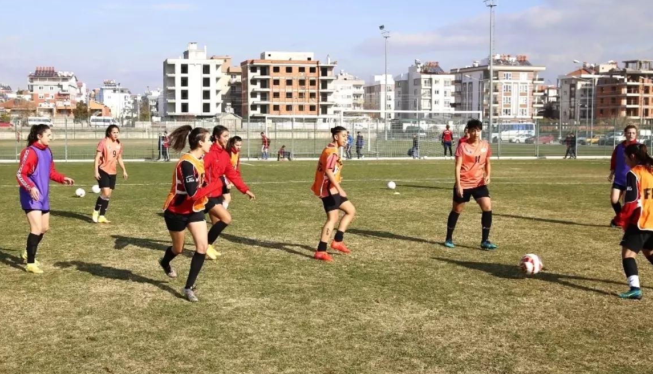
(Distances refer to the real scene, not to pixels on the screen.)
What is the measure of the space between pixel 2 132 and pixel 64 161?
2429 cm

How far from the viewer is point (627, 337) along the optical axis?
6166 mm

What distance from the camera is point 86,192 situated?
19430 mm

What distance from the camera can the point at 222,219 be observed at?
885cm

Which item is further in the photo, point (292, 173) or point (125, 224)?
point (292, 173)

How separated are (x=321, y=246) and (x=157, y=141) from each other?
38967mm

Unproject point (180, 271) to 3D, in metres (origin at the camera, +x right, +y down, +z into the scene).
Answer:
(-1.94, 1.13, 8.92)

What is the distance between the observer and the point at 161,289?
796 cm

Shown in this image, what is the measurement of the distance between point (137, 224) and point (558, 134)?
150 ft

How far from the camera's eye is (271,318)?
6.78m

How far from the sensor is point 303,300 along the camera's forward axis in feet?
24.5

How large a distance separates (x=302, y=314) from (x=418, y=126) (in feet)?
122

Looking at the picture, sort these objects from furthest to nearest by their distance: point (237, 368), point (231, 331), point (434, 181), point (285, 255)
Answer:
point (434, 181) → point (285, 255) → point (231, 331) → point (237, 368)

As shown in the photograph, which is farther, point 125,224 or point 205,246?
point 125,224

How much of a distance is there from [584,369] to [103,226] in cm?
983

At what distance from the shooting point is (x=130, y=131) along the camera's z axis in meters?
53.8

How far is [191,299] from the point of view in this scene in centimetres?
741

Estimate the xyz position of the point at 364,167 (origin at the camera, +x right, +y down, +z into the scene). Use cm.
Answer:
(181, -91, 3175)

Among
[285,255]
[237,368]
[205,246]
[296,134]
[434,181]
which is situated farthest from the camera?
[296,134]

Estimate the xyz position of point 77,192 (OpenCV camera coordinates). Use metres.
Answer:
(-6.57, 0.14, 17.69)

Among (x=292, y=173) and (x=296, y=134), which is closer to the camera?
(x=292, y=173)

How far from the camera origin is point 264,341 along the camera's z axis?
239 inches

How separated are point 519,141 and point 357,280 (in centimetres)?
5063
